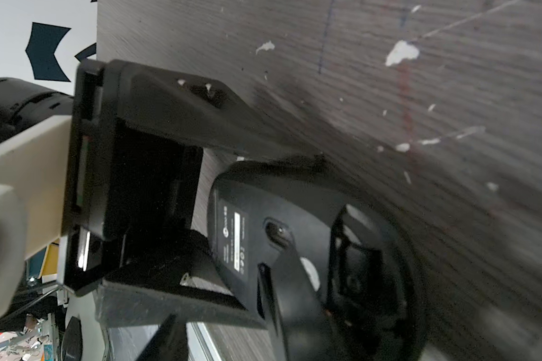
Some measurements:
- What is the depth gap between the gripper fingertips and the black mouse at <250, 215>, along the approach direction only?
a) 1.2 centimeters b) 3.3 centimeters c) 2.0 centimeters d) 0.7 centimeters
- b
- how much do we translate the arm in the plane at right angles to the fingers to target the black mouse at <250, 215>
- Left: 0.5 centimeters, up: 1.4 centimeters.
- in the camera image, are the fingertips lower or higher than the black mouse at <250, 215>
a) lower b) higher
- a
